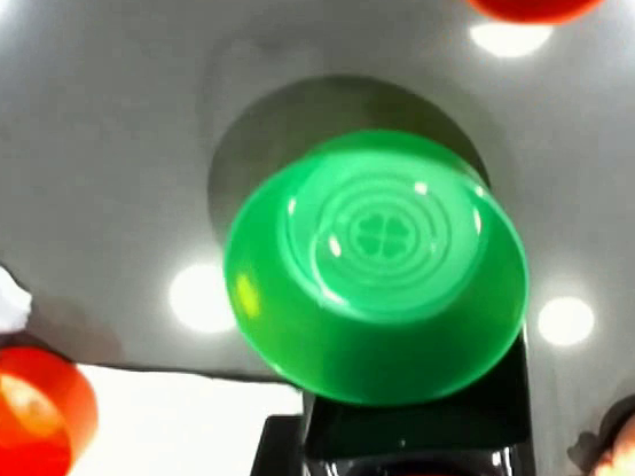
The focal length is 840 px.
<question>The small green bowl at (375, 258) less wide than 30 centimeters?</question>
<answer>Yes.</answer>
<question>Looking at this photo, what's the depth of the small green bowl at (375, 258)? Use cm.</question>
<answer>36.5</answer>
